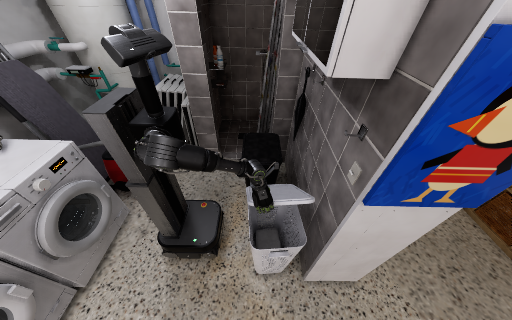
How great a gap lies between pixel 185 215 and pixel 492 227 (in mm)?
2652

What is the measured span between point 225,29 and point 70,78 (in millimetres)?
1800

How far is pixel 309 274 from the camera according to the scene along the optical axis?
1.211 meters

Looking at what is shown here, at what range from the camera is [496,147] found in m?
0.443

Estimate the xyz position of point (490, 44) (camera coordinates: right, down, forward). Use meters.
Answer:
(0.386, -0.190, 0.297)

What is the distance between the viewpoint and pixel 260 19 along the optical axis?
2021 millimetres

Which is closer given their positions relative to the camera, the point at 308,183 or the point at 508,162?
the point at 508,162

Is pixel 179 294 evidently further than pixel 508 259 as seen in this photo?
No

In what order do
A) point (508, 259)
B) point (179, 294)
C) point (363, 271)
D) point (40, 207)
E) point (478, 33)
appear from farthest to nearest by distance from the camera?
point (508, 259) > point (179, 294) > point (363, 271) > point (40, 207) > point (478, 33)

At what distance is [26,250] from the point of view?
913 mm

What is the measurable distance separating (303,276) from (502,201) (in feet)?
6.023

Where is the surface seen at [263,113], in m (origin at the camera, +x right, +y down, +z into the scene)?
(0.082, -0.509, 1.976)

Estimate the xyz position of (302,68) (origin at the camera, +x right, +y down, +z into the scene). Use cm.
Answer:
(38.1, -75.0, 148.1)

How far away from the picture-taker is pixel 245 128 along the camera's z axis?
8.903 feet

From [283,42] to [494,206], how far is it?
230.4 centimetres

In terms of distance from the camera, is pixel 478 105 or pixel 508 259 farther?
pixel 508 259

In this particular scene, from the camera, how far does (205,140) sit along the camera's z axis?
6.606 ft

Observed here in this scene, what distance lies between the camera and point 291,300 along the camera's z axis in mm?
1234

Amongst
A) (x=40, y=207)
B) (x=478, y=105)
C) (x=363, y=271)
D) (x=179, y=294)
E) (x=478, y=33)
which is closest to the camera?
(x=478, y=33)

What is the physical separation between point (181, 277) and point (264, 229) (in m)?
0.695

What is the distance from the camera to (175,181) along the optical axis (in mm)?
1222

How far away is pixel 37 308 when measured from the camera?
1.000m

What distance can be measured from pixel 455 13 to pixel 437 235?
1992 mm
